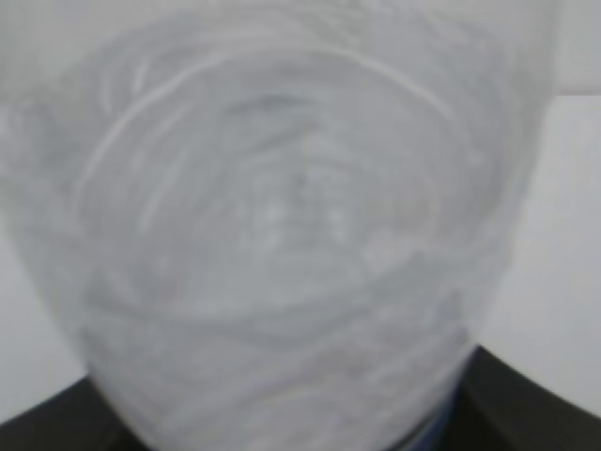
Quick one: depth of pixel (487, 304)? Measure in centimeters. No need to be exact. 24
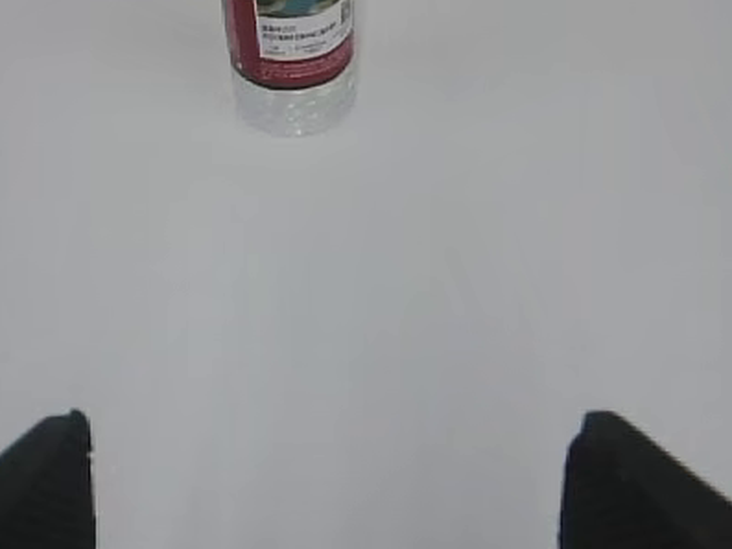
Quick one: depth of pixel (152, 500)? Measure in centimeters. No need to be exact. 35
